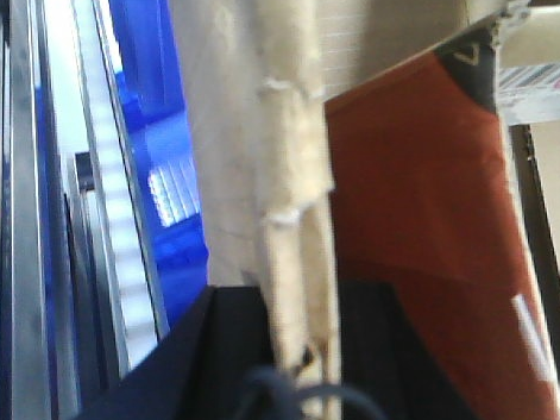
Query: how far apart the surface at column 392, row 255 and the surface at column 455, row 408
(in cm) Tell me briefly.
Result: I get 10.0 cm.
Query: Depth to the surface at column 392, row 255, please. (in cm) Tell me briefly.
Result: The camera is 17.5 cm from the surface at column 392, row 255.
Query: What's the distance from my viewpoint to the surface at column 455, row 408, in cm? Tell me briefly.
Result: I'd estimate 7.6 cm.
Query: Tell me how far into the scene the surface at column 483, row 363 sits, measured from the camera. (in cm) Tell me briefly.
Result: Looks like 15.2 cm.
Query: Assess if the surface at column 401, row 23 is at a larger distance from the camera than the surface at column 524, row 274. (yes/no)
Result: Yes.
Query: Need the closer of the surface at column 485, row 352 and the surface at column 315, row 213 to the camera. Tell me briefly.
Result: The surface at column 315, row 213, it seems.
